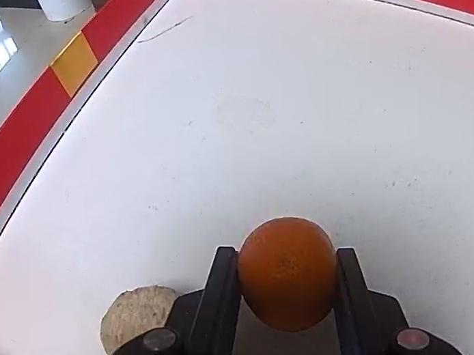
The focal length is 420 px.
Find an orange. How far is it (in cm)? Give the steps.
Pixel: (287, 260)
Opposite edges: (238, 274), (336, 274)
Span in the image = 336 − 238 = 98 px
True span ≈ 2.5 cm
Depth = focal length × true span ÷ span in the image = 420 × 2.5 ÷ 98 = 10.7 cm
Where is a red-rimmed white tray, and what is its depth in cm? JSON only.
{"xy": [382, 100], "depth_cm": 18.5}
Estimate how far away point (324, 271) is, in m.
0.10
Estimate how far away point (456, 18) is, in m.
0.23
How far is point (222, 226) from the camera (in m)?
0.15
